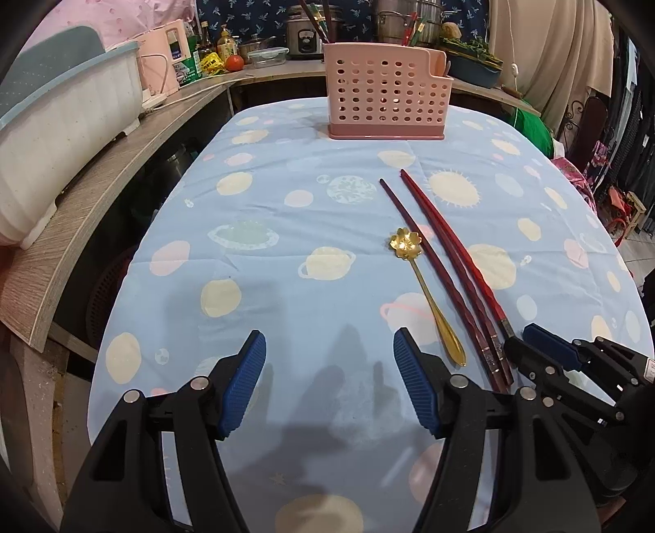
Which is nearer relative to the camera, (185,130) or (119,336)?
(119,336)

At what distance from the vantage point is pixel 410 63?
9.48 inches

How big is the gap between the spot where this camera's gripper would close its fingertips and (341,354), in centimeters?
3.6

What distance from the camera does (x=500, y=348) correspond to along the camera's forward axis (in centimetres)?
14.4

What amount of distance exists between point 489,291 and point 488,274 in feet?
0.073

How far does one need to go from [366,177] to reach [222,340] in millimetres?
220

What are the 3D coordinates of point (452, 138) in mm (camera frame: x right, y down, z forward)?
(203, -209, 339)

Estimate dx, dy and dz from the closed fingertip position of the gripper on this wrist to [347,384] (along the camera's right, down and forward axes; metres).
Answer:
(0.012, 0.039, 0.015)

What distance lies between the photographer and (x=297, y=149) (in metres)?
0.318

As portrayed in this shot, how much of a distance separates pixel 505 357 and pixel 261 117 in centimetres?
52.6

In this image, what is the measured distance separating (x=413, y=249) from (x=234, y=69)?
3.265ft

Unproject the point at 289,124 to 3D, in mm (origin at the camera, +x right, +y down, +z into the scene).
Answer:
(-67, -242, 381)

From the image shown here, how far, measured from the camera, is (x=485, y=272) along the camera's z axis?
188mm

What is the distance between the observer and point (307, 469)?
113 millimetres

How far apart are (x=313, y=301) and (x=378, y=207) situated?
0.117 meters

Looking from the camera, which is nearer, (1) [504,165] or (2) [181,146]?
(1) [504,165]

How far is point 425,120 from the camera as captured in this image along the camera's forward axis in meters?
0.312

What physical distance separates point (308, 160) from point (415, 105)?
0.179m

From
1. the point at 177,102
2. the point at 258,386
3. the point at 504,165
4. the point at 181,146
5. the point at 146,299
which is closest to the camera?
the point at 258,386

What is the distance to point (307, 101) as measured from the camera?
0.466 m

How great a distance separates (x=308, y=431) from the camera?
12.8 cm

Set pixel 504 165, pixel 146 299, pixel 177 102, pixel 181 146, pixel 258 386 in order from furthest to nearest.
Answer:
pixel 181 146
pixel 177 102
pixel 504 165
pixel 146 299
pixel 258 386

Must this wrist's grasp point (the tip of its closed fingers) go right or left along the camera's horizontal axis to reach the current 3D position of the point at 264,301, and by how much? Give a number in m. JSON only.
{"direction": "left", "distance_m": 0.047}

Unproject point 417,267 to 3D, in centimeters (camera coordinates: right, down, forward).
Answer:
(7.2, 0.1, 19.5)

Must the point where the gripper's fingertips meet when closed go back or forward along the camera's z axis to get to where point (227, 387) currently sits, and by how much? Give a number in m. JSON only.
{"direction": "back", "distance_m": 0.057}

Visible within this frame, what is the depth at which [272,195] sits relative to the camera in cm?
25.7

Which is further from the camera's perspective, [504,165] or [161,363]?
[504,165]
